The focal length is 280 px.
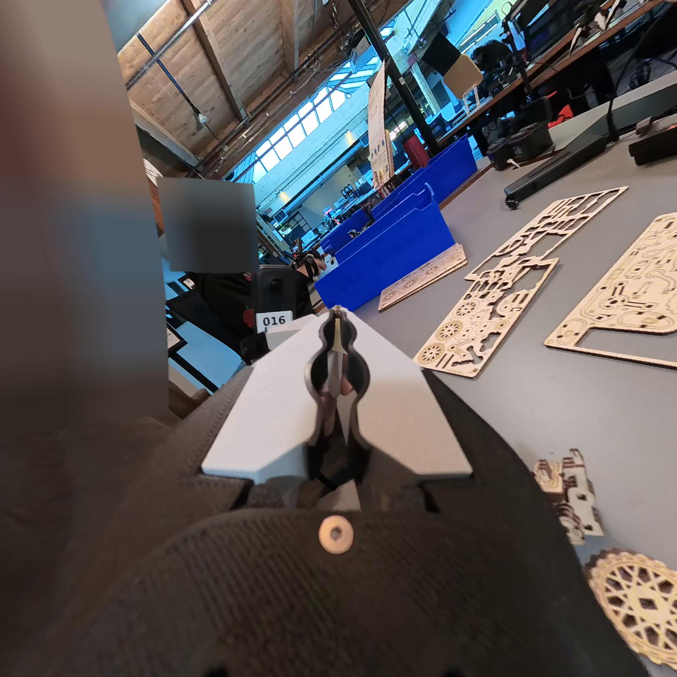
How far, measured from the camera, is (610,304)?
216 millimetres

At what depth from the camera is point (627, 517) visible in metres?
0.131

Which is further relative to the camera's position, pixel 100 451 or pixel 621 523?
pixel 100 451

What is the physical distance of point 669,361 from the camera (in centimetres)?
16.6

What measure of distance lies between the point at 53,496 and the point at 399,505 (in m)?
0.228

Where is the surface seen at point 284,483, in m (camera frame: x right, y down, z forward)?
(-0.013, 0.035, 0.068)

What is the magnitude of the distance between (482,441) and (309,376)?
5.2cm

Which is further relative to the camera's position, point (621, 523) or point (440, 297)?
point (440, 297)

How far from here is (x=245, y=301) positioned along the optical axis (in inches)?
47.02

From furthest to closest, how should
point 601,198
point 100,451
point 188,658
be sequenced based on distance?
point 601,198, point 100,451, point 188,658

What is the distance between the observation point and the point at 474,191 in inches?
28.54

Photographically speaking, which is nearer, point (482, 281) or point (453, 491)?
point (453, 491)

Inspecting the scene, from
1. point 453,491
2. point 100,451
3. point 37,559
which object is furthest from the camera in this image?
point 100,451

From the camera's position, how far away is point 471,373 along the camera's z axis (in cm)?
25.6

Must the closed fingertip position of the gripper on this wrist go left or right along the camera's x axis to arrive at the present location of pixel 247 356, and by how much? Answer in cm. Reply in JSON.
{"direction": "left", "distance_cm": 7.6}

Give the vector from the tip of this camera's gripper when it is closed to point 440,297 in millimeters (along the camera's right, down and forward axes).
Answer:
(149, -46, 262)

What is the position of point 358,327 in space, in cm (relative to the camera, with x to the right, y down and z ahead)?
(0.8, -0.5, 11.8)

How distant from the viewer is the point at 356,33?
4.670m

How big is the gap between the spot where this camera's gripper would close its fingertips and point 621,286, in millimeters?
234

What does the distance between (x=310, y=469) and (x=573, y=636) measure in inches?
2.08

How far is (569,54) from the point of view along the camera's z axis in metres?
1.504

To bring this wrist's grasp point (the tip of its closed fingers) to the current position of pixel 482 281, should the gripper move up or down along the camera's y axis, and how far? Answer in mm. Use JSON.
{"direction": "up", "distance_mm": 58}

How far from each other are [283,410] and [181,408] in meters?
0.388

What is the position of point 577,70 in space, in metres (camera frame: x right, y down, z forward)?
(1.381, -1.546, 1.640)

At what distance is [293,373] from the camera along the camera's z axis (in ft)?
0.303

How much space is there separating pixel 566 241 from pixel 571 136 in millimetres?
436

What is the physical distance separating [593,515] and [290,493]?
0.144m
